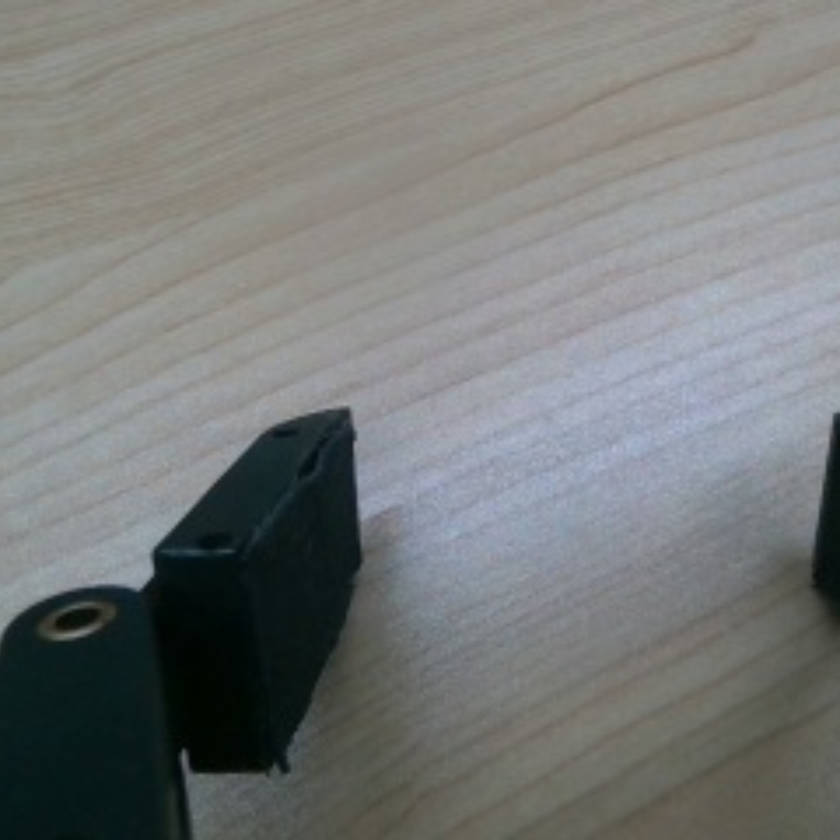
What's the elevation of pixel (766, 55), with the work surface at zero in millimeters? It's 0 mm up.
